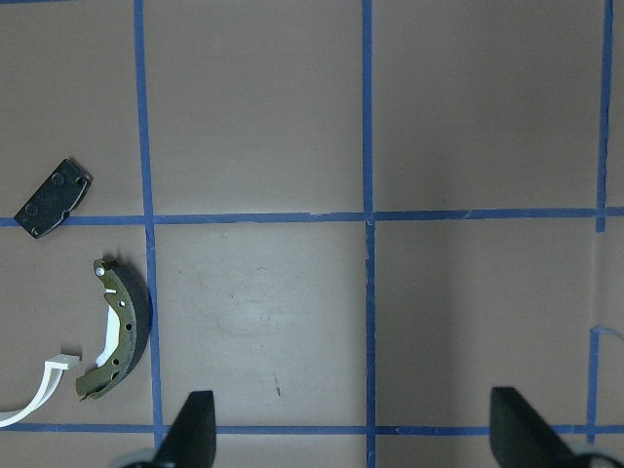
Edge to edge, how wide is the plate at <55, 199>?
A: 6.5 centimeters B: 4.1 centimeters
B
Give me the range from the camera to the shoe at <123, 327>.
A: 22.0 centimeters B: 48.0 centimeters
B
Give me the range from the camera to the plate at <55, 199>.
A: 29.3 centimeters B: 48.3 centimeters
B
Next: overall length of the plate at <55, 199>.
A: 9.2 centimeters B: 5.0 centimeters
A
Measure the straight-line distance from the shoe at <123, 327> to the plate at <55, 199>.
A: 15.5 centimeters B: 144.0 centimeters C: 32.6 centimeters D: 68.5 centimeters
A
